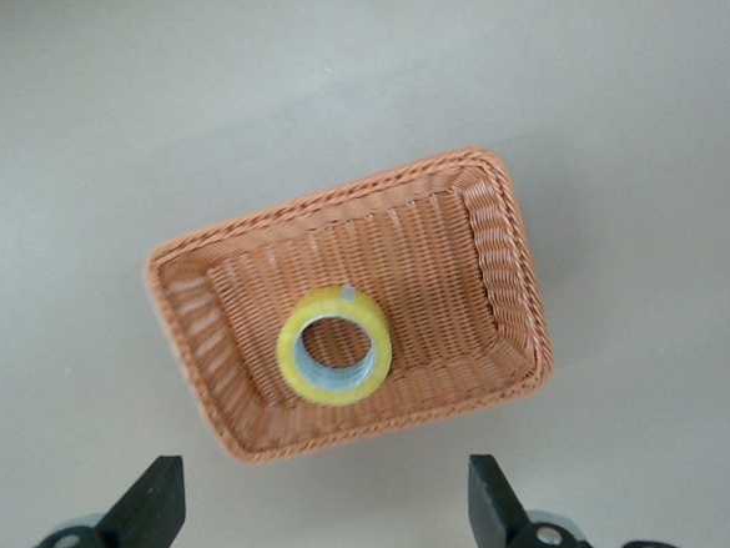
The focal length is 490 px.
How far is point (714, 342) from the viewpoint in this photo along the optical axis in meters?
0.517

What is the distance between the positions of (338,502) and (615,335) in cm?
37.0

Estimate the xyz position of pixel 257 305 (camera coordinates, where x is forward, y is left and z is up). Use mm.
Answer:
(515, 115, -33)

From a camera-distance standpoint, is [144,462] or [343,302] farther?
[144,462]

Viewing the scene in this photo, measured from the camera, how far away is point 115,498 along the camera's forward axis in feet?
1.901

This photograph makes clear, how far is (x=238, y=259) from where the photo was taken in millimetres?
503

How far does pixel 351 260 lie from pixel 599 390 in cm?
31.0

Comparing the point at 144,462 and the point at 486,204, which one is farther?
the point at 144,462

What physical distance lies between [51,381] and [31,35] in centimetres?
36.4

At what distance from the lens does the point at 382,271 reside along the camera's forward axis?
505 mm

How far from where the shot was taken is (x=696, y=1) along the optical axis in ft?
1.452

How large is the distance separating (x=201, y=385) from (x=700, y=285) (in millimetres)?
522

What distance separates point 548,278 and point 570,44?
8.85 inches

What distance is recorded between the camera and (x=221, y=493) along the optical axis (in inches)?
22.64

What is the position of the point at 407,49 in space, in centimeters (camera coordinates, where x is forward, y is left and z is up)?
(45.7, -4.0, 21.1)

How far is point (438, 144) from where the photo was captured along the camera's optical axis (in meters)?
0.476

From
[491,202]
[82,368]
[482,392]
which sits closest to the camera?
[491,202]

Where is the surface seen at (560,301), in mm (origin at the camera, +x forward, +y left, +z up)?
(510, -206, -29)

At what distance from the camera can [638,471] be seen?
21.83 inches

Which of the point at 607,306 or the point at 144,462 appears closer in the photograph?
the point at 607,306

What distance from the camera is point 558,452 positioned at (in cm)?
55.1

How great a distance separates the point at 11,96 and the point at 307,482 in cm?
51.8

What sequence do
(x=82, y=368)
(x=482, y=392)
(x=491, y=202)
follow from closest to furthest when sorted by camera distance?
(x=491, y=202) < (x=482, y=392) < (x=82, y=368)
